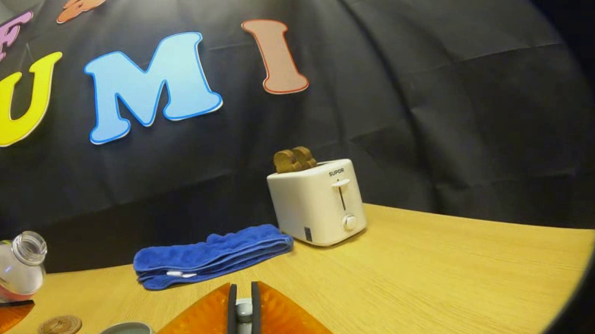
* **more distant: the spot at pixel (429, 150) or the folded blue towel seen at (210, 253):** The spot at pixel (429, 150).
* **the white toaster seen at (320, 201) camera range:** 0.443 m.
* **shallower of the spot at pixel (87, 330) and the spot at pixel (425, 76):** The spot at pixel (87, 330).
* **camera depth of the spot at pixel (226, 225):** 0.634 m.
